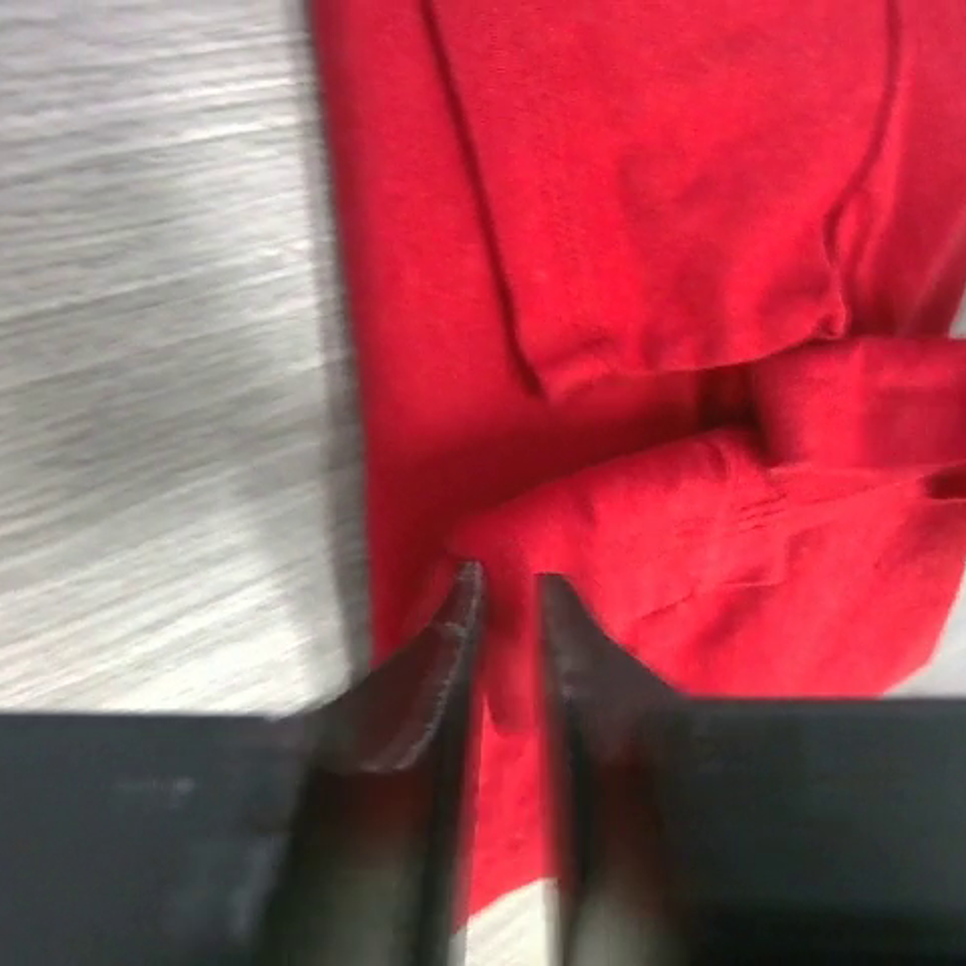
the red cloth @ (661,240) side relative to gripper (left/right): right
end effector approach offset of the red cloth: 9.6 centimeters
